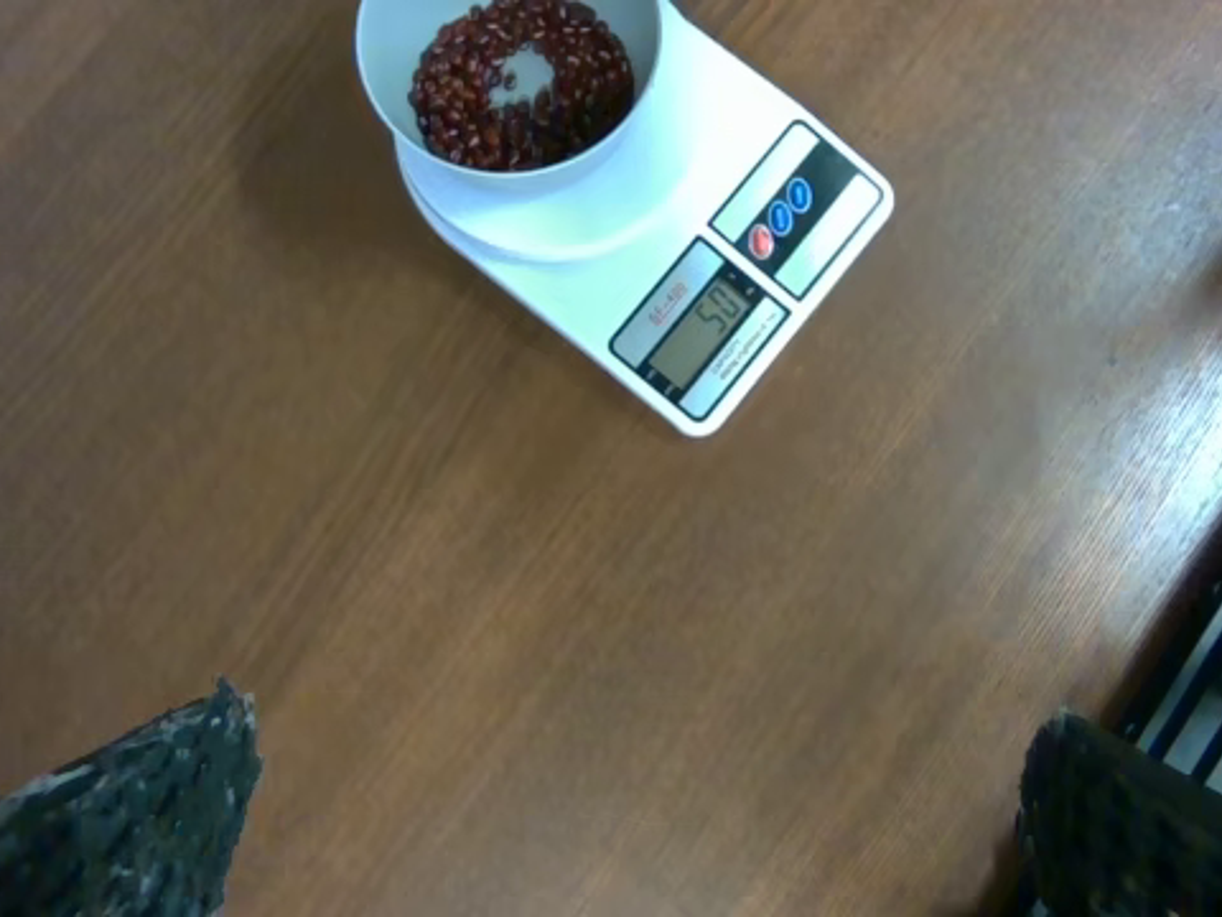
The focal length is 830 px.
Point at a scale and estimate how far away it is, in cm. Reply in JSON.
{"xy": [678, 255], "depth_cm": 37.7}
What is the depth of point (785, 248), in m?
0.383
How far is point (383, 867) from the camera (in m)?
0.366
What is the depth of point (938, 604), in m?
0.380
